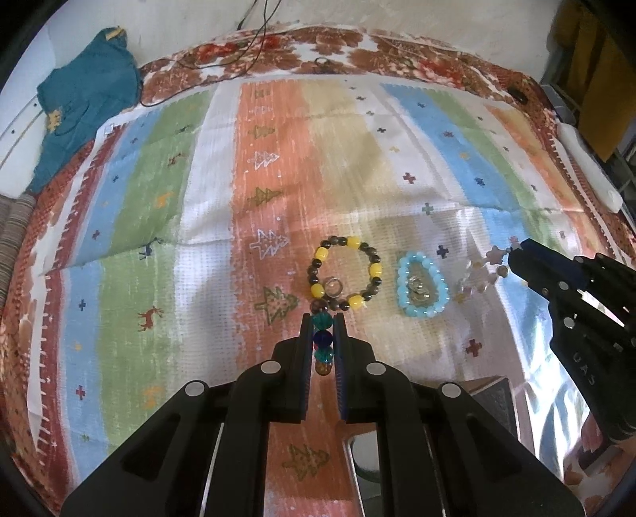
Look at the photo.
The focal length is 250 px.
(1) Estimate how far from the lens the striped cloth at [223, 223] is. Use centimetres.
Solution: 25.6
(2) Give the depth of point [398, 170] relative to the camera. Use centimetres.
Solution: 30.5
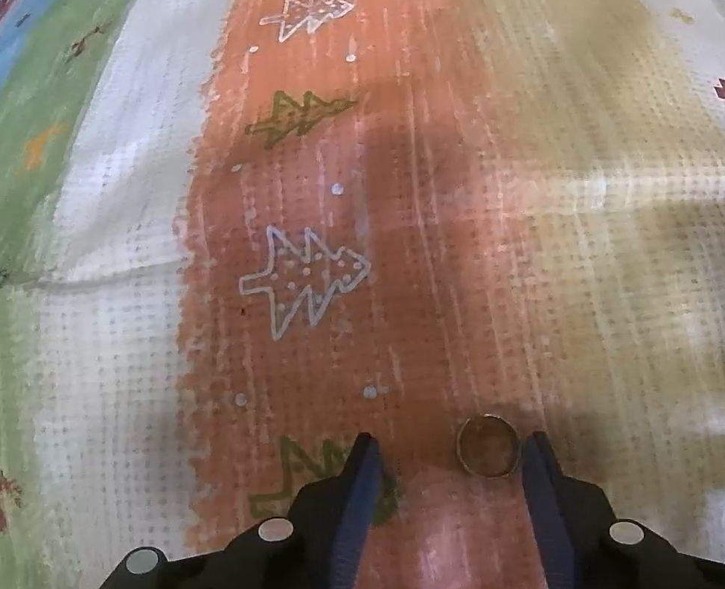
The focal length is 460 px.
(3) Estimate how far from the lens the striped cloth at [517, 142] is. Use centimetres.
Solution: 14.5
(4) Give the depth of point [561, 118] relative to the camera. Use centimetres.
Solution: 14.7
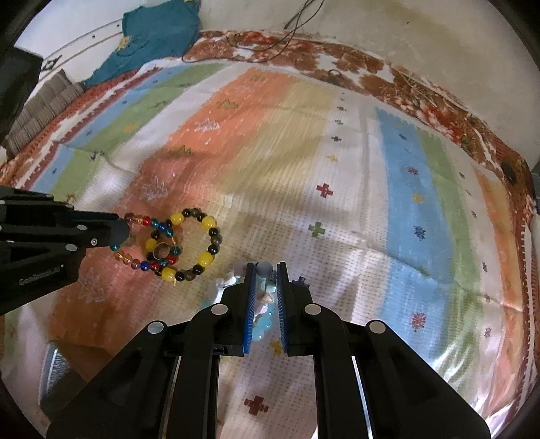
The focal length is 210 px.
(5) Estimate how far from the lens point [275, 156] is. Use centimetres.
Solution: 25.2
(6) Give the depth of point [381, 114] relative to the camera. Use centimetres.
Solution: 37.1
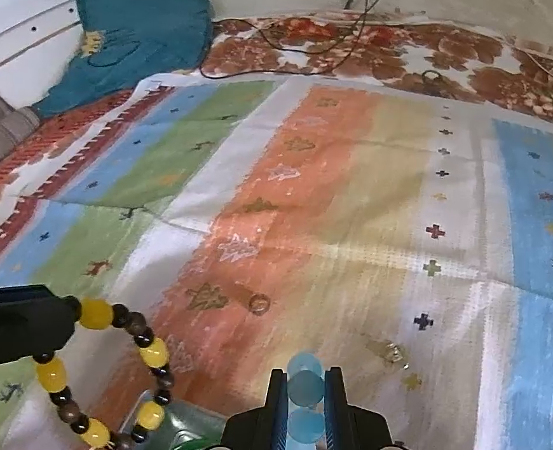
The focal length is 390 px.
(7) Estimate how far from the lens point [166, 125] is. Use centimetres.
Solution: 63.4
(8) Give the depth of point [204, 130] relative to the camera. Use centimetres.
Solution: 59.0
